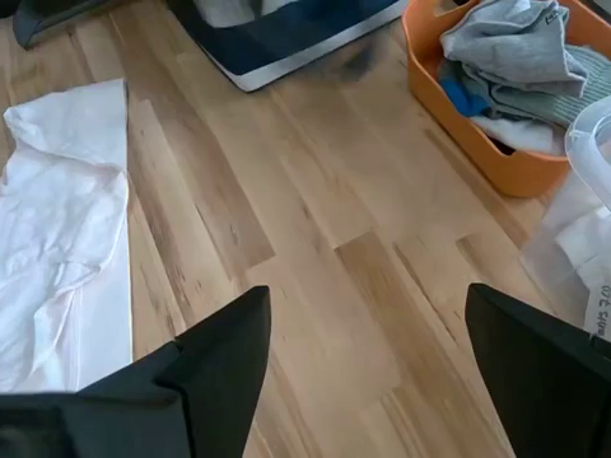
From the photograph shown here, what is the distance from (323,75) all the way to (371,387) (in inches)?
12.44

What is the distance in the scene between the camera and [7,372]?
12.78 inches

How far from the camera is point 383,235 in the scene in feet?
1.15

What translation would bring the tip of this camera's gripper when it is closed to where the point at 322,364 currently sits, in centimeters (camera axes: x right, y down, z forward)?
(-0.6, 8.2, 19.9)

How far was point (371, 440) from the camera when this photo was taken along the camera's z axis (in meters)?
0.28

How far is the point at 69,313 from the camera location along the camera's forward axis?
34.3 centimetres

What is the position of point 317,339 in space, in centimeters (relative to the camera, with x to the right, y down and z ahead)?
(1.0, 8.5, 31.6)

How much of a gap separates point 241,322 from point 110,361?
0.951 feet

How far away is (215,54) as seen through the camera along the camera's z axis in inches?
15.76

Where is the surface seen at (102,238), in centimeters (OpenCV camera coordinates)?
(-17.6, 0.8, 37.1)

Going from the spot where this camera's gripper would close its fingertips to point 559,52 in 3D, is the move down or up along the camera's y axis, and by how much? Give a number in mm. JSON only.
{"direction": "up", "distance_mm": 146}

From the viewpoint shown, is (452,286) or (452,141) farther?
(452,141)

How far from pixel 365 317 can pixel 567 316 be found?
0.505ft

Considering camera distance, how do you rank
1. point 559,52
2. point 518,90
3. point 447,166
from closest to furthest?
1. point 559,52
2. point 518,90
3. point 447,166

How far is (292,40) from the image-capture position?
390 millimetres

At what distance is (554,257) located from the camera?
1.041ft

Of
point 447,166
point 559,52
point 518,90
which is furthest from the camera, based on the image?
point 447,166

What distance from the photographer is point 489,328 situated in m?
0.09

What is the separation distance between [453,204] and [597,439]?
315 millimetres

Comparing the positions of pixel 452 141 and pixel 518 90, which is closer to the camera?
pixel 518 90

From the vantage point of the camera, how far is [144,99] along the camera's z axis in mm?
451

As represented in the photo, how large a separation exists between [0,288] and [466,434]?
1.267ft

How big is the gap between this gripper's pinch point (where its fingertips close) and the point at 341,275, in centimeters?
23.0

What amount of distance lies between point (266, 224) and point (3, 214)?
0.795 ft

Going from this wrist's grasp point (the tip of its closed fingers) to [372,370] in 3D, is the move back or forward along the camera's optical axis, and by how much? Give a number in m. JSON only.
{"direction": "forward", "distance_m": 0.193}

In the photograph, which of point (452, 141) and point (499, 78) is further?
point (452, 141)

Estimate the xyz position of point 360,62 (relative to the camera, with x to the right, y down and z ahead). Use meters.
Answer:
(0.061, -0.180, 0.444)
